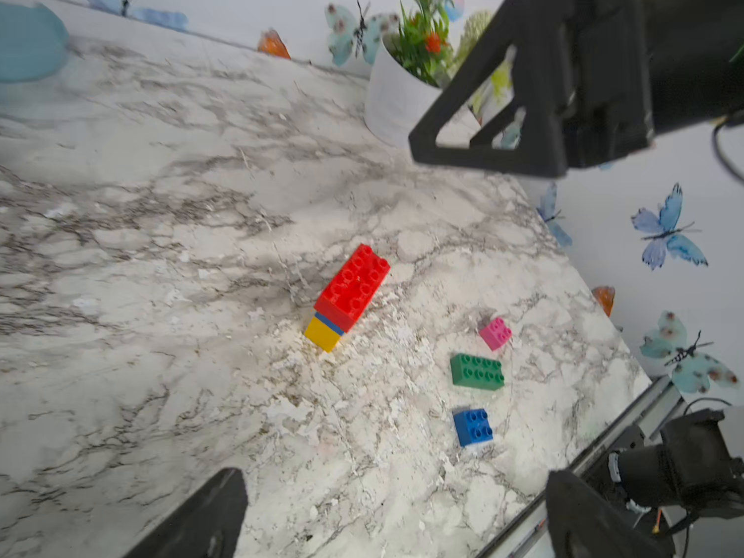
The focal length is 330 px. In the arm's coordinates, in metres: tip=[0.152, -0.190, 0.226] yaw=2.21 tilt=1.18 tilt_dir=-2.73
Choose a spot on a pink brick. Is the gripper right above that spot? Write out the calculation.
Pink brick: at (494, 334)
Where the gripper would land: (251, 535)
Error right in the picture ≈ 0.257 m
Error up in the picture ≈ 0.217 m
Picture right, in the arm's axes = (cos(yaw), sin(yaw)) = (cos(2.21), sin(2.21)) = (-0.597, 0.803)
Picture up, in the arm's axes = (-sin(yaw), cos(yaw)) = (-0.803, -0.597)
Move = error right * picture right + error up * picture up = 0.257 * (-0.597, 0.803) + 0.217 * (-0.803, -0.597) = (-0.328, 0.077) m
Target = tip + move = (0.152, -0.190) + (-0.328, 0.077) = (-0.176, -0.113) m
Length of the move = sqrt((-0.328)^2 + 0.077^2) = 0.337 m
Lined up (within 0.02 m)? 0.337 >= 0.02, so no
